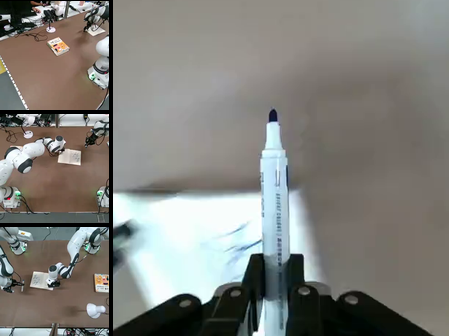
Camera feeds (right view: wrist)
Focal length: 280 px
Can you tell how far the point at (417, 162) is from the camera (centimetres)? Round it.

22

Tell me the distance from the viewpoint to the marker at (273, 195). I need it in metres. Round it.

0.14

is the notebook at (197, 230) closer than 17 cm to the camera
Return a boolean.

false

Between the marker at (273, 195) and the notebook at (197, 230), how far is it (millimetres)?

245

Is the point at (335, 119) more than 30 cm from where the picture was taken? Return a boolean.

false

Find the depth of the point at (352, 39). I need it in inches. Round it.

8

